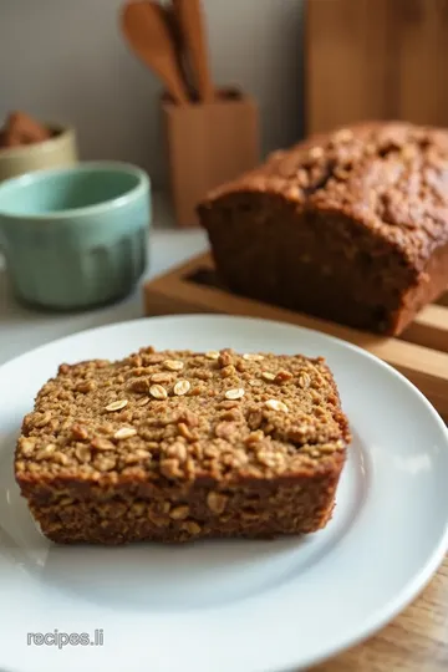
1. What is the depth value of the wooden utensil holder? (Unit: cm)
109.4 cm
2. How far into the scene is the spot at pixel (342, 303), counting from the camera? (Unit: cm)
90.4 cm
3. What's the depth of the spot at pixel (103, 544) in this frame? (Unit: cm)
71.5 cm
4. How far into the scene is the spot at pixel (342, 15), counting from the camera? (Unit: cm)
109.9 cm
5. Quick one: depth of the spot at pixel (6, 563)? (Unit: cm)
69.4 cm
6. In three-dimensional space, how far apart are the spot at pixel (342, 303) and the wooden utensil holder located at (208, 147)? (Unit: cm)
27.0 cm
